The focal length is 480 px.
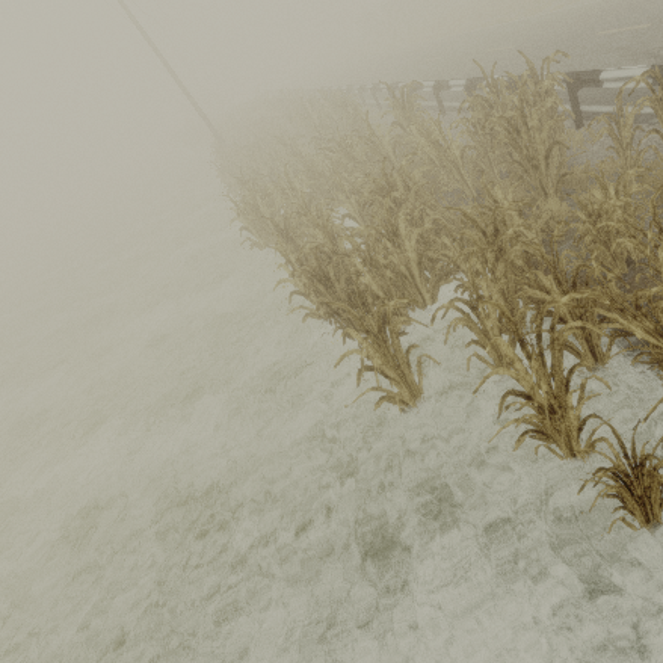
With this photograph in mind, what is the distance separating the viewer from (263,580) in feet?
17.3

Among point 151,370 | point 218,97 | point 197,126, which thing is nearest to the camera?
point 151,370

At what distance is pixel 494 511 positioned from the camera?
4421mm

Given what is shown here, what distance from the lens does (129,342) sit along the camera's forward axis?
1363cm

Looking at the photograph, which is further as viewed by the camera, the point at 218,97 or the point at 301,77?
the point at 218,97

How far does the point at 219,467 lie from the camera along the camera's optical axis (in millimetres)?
7205

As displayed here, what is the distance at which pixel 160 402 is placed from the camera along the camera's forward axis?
9.81 m

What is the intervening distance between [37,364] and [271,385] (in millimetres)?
11616

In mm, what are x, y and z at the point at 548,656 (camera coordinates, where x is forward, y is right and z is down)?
(3376, 1578, 2345)

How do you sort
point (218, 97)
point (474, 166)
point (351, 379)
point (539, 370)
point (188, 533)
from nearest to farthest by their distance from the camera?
point (539, 370)
point (188, 533)
point (351, 379)
point (474, 166)
point (218, 97)

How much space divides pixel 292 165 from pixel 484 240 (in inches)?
438

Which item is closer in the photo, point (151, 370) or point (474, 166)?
point (474, 166)

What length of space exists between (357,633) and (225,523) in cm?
251

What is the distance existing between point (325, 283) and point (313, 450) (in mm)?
2327

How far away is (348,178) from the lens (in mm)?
11155

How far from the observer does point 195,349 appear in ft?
36.0

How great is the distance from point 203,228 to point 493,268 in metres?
16.5

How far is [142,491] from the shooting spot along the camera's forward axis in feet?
25.4

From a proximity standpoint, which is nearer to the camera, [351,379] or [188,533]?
[188,533]

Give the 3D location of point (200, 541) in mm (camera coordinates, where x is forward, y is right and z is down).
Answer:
(6237, -1602, 2607)

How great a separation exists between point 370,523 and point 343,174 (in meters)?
8.20

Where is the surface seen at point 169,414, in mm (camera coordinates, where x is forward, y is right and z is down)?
(9237, -2919, 1519)
